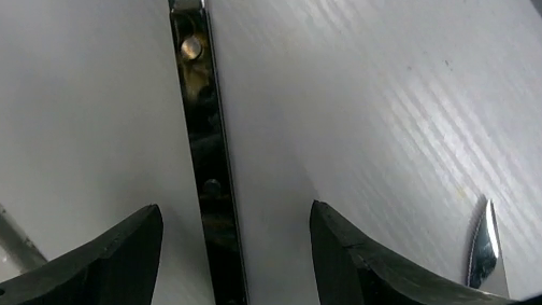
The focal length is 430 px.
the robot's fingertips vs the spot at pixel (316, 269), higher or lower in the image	higher
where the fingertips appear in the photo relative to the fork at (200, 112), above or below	below
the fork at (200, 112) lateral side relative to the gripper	left
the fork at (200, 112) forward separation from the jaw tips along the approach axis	0.021 m
